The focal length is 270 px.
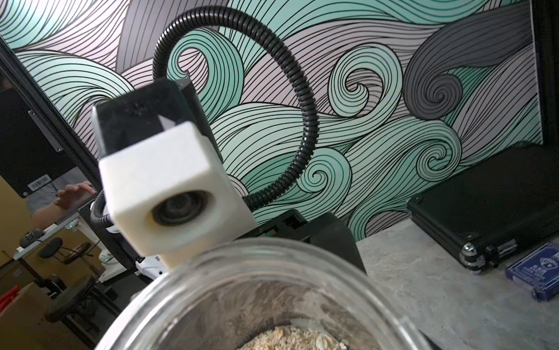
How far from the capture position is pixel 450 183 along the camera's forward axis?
65.4cm

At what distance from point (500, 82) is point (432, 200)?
0.945ft

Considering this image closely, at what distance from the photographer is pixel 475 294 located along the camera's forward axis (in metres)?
0.471

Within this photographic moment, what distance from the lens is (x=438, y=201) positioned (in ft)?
2.073

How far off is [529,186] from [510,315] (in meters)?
0.259

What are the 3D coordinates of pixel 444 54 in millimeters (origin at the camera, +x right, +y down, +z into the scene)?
(357, -241, 617)

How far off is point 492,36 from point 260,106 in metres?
0.512

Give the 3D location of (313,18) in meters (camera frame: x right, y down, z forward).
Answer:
(0.067, -0.299, 0.577)

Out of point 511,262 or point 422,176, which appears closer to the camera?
point 511,262

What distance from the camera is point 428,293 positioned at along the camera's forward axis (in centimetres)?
50.5

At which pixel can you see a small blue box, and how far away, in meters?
(549,271), 0.439 meters

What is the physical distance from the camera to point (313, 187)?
704 millimetres

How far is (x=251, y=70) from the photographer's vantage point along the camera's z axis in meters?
0.599

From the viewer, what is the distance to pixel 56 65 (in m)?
0.576

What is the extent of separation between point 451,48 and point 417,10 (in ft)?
0.358

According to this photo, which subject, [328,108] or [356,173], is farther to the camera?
[356,173]

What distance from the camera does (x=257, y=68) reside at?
0.599m

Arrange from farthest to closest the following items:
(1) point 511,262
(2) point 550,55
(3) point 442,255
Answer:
(2) point 550,55
(3) point 442,255
(1) point 511,262
